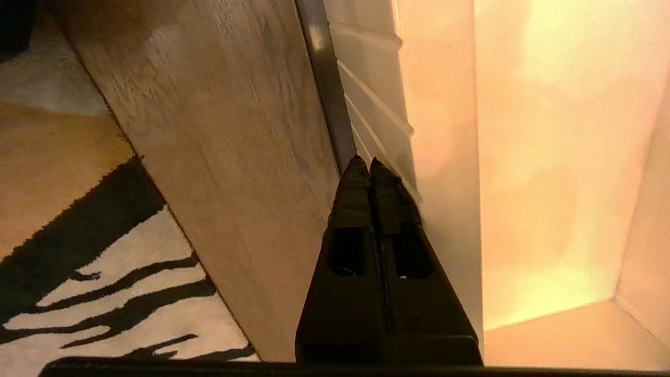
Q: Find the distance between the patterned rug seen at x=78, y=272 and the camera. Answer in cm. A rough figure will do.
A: 55
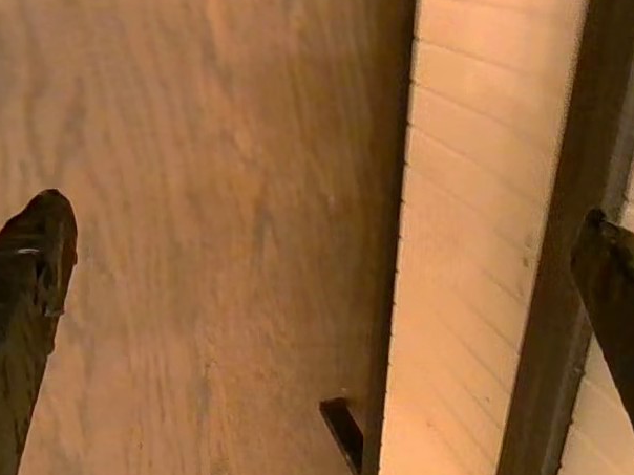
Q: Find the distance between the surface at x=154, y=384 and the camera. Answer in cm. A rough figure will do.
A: 49
